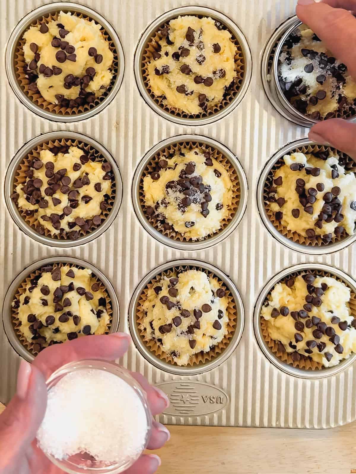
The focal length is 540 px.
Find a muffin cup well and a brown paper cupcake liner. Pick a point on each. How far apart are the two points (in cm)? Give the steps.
Muffin cup well: pixel (230, 94), depth ≈ 37.0 cm
Brown paper cupcake liner: pixel (37, 96), depth ≈ 36.8 cm
Gap across the image ≈ 13.1 cm
Depth gap = 37.0 - 36.8 = 0.2 cm
Distance = √(gap across the image² + depth gap²) = √(13.1² + 0.2²) = 13.1 cm
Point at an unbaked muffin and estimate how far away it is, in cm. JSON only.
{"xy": [64, 191], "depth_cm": 35.6}
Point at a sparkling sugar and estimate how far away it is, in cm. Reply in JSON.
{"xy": [93, 418], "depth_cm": 27.5}
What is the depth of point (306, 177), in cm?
36.4
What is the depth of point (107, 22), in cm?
35.9
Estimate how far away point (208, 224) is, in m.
0.362
